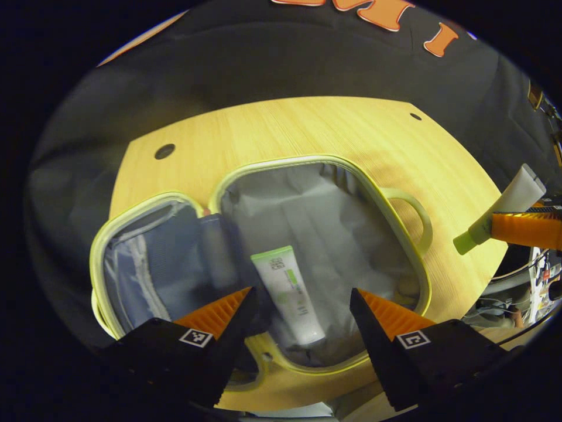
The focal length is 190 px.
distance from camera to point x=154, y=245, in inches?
9.8 in.
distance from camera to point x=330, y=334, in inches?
7.5 in.
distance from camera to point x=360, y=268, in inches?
9.4 in.
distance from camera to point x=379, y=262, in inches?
9.1 in.
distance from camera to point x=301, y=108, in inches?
17.3 in.
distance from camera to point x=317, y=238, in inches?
10.5 in.
